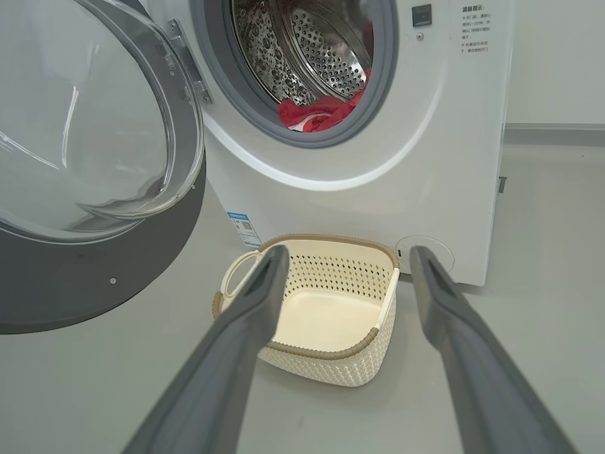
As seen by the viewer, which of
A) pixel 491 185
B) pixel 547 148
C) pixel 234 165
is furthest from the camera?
pixel 547 148

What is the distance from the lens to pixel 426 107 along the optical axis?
1.368 ft

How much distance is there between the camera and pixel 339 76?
75.8 cm

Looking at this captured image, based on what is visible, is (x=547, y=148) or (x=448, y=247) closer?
(x=448, y=247)

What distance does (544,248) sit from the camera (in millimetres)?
608

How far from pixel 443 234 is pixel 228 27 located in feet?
1.630

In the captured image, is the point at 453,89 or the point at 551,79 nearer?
the point at 453,89

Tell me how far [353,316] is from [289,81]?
1.708 feet

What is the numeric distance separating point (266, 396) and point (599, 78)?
1.066 metres

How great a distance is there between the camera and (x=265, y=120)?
22.88 inches

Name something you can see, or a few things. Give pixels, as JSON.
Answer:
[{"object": "basket", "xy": [324, 350]}]

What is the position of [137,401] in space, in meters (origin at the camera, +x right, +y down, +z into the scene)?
(-0.311, 0.328, 0.596)

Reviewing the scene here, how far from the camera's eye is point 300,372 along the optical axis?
1.690 feet

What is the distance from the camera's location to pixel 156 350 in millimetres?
689

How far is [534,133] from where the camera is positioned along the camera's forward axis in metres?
0.935

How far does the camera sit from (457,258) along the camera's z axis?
1.751ft

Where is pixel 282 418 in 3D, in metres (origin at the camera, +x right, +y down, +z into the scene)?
(-0.033, 0.310, 0.493)

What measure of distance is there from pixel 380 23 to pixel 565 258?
565 mm
